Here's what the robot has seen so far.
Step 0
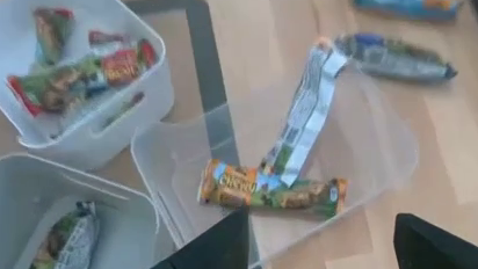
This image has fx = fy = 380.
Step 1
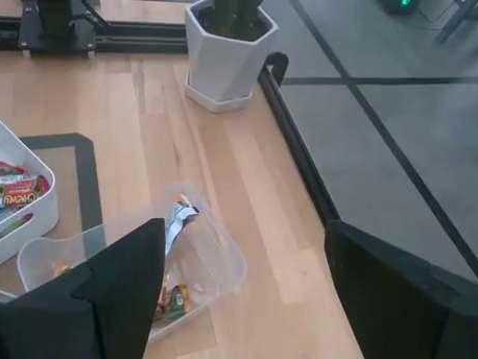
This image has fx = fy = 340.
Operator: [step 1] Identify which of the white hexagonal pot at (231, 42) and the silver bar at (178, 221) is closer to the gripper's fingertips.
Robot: the silver bar
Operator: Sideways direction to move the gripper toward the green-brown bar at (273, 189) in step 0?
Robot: left
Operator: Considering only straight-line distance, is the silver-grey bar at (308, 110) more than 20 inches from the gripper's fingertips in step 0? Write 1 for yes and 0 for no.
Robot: 0
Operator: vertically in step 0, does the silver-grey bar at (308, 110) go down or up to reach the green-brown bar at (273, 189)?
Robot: down
